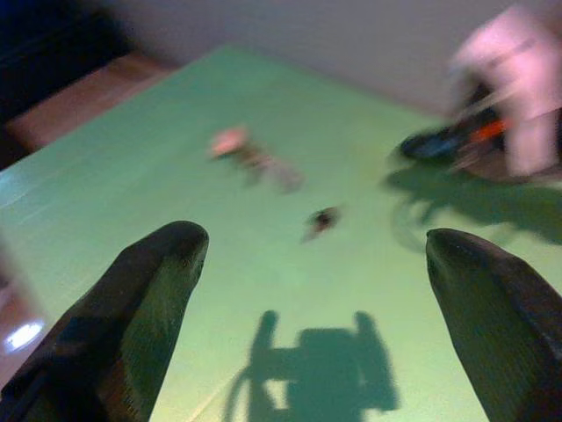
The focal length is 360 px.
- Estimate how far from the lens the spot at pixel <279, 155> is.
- 42.3 cm
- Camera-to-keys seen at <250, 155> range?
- 42.6 cm
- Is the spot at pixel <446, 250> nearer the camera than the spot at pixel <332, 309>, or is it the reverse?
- the spot at pixel <446, 250>
